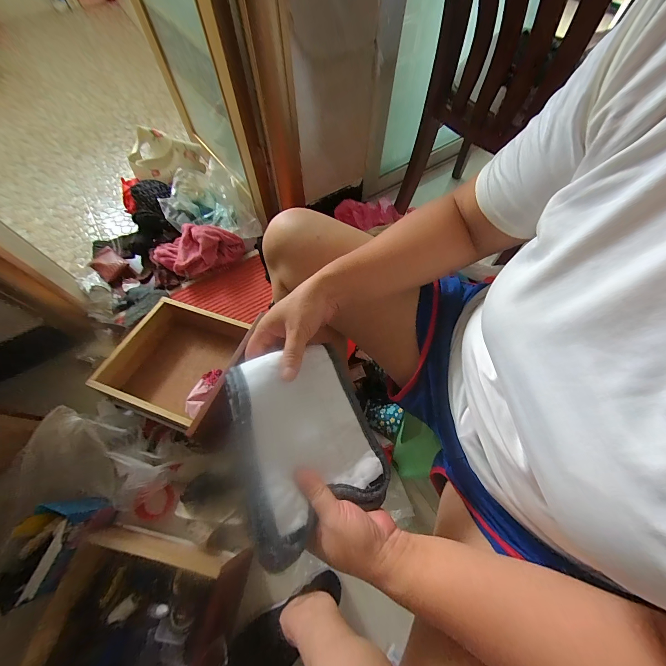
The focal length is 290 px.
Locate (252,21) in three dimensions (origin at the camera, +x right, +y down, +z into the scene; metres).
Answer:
(-0.119, -0.461, 0.430)

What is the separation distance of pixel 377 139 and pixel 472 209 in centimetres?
72.5

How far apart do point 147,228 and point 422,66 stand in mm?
950

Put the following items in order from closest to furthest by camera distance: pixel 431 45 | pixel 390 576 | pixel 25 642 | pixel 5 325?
pixel 390 576, pixel 25 642, pixel 5 325, pixel 431 45

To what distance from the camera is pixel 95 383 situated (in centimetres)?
65.4

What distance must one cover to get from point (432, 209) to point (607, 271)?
214 mm

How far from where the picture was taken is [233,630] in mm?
523

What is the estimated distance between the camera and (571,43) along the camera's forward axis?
0.435 m

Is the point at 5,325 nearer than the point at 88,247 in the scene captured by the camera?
Yes

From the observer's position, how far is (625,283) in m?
0.151

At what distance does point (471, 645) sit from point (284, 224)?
0.471 meters

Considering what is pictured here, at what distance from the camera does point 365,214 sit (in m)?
0.855

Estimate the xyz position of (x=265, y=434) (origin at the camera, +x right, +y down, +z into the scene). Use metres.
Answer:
(-0.067, 0.100, 0.287)

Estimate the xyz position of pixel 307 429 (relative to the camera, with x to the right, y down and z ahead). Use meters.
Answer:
(-0.027, 0.100, 0.301)

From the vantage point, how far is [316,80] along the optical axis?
62.8 cm

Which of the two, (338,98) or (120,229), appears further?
(120,229)

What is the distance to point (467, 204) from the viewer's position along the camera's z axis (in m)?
0.324

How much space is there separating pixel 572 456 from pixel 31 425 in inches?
33.56

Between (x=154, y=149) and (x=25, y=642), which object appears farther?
(x=154, y=149)

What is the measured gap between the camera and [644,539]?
14.2 cm

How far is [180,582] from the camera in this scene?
551mm

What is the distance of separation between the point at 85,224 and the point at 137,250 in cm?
29.8

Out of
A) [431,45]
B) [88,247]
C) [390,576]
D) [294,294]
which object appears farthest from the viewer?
[88,247]
